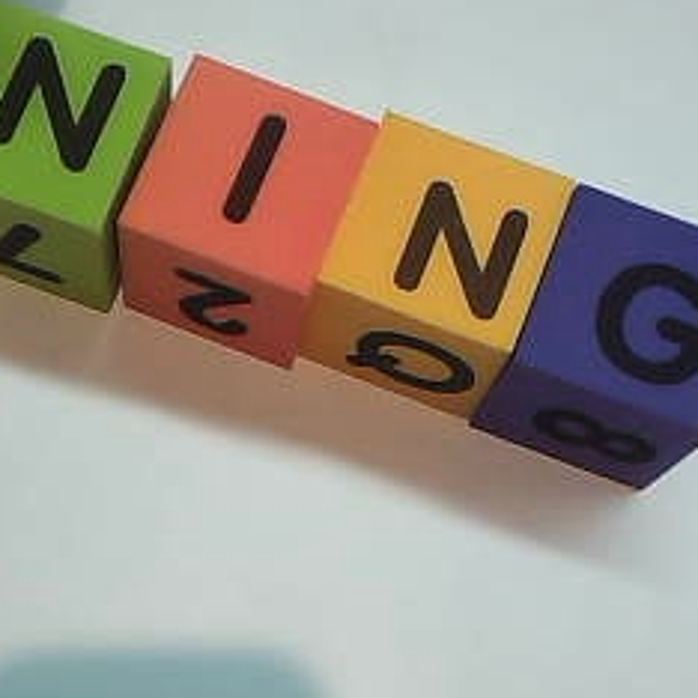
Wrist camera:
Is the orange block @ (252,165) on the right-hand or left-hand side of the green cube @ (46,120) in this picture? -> Right.
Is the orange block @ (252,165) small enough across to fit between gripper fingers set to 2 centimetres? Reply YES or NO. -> NO.
